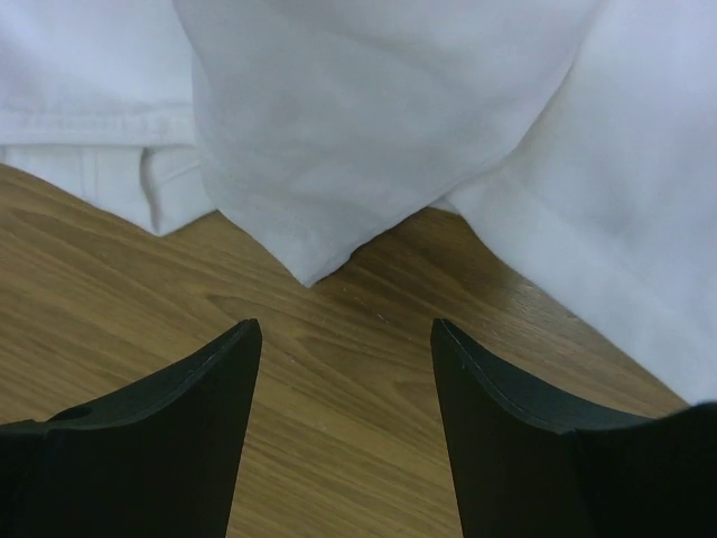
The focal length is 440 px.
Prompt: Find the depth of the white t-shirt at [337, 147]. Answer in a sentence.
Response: The white t-shirt at [337, 147] appears at a camera distance of 15.1 cm.

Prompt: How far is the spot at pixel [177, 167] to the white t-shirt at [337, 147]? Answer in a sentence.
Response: From the spot at pixel [177, 167] to the white t-shirt at [337, 147] it is 6.7 cm.

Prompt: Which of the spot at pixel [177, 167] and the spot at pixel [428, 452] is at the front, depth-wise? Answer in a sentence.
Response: Between the spot at pixel [177, 167] and the spot at pixel [428, 452], the one that comes first in depth is the spot at pixel [177, 167].

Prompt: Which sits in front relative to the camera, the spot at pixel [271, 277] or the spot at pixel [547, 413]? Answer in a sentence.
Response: Of the two, the spot at pixel [271, 277] and the spot at pixel [547, 413], the one nearest the camera is the spot at pixel [547, 413].

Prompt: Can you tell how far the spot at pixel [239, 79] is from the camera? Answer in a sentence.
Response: From where the picture was taken, the spot at pixel [239, 79] is about 14.5 cm away.

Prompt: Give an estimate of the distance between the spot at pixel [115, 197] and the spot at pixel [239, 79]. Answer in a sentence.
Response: The straight-line distance between the spot at pixel [115, 197] and the spot at pixel [239, 79] is 8.0 cm.

